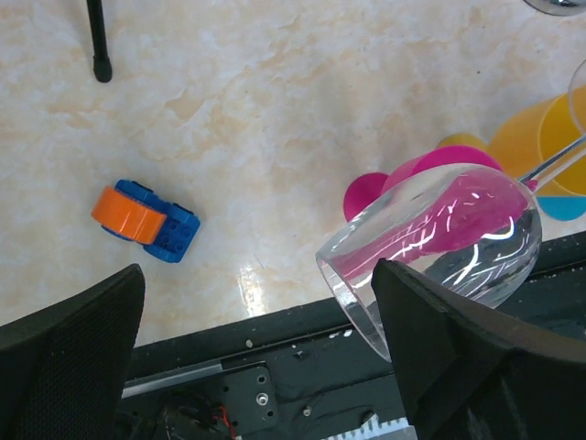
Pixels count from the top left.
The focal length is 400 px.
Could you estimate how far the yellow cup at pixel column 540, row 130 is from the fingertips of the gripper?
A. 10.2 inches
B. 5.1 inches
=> A
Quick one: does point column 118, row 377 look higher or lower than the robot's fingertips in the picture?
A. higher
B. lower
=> B
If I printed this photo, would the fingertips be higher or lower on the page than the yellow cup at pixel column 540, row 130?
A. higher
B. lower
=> B
